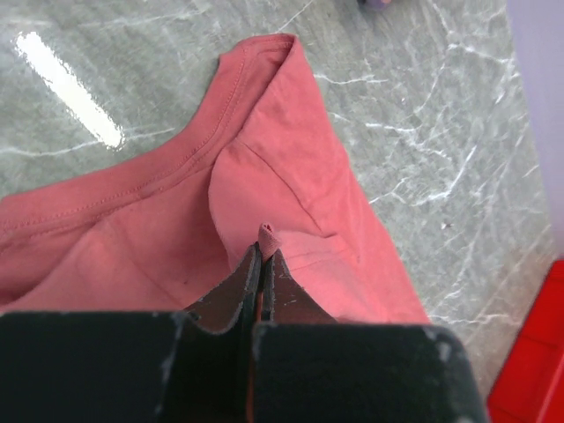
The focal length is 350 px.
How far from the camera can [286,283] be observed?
0.332 feet

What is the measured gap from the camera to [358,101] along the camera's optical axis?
13.28 inches

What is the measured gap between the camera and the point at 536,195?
0.622 metres

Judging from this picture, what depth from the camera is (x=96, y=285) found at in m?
0.208

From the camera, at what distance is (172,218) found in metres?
0.235

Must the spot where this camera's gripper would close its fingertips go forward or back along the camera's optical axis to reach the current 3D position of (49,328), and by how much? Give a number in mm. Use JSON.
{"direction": "back", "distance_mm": 116}

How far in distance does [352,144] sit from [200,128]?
158 millimetres

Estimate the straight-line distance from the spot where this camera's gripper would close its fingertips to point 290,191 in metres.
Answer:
0.134

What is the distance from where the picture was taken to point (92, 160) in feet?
0.694

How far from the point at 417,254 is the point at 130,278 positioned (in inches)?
13.13

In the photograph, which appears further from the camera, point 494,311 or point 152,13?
point 494,311

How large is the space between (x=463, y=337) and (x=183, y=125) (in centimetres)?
51.2

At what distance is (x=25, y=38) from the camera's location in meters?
0.186

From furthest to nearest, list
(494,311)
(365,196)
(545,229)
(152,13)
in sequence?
(545,229) > (494,311) > (365,196) > (152,13)

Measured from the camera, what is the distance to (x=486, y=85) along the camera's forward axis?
477mm

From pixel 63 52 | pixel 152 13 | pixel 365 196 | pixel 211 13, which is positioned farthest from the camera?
pixel 365 196

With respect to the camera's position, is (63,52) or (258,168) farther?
(258,168)

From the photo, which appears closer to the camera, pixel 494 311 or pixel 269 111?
pixel 269 111

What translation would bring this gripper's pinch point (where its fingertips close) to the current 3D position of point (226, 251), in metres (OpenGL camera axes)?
(-0.035, -0.011, -0.108)

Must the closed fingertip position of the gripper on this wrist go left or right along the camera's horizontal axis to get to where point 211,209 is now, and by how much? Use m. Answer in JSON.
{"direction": "left", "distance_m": 0.042}

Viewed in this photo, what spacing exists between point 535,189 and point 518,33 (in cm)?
27.4

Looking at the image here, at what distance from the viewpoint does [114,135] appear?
0.217 metres

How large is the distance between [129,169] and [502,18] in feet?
1.790

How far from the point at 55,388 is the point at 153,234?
0.687 ft

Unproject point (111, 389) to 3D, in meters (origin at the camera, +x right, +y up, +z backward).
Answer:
(-0.015, -0.015, -0.030)

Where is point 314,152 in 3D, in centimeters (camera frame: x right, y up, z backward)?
(2.8, 5.1, -29.2)

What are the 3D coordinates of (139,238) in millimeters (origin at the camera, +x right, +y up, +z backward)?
(-92, -16, -224)
